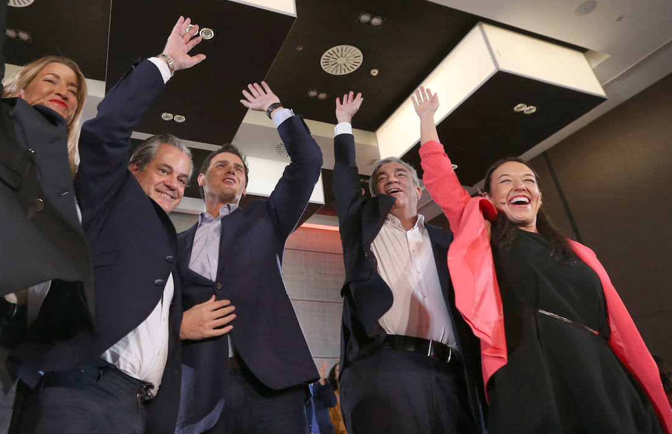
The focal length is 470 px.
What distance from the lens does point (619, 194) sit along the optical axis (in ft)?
17.1

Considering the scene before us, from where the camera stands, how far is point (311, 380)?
1469mm

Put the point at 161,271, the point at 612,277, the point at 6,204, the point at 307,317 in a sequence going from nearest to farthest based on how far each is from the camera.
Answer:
the point at 6,204 < the point at 161,271 < the point at 612,277 < the point at 307,317

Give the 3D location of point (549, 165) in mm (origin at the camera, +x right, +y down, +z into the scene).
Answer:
(2761, -679, 6105)

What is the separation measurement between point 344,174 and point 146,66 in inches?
34.7

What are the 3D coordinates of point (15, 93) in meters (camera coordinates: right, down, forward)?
(-0.83, -0.32, 1.17)

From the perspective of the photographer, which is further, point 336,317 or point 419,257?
point 336,317

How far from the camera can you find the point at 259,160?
585 centimetres

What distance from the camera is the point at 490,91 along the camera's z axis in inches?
163

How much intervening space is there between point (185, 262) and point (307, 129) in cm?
69

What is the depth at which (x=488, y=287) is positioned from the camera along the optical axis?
142 centimetres

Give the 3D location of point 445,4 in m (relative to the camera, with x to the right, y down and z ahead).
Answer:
(0.92, -1.80, 3.89)

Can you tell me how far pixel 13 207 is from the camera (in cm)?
86

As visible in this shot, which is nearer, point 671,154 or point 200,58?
point 200,58

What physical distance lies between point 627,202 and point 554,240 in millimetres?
4243

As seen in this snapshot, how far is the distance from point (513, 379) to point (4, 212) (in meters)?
1.23

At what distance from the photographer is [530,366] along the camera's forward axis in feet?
4.11

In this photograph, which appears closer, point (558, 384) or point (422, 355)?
point (558, 384)

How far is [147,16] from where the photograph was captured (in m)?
3.19

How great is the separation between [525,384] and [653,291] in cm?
452

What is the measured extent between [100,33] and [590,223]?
552cm

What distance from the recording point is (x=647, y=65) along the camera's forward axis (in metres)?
4.73

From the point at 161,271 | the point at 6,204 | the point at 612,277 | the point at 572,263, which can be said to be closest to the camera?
the point at 6,204
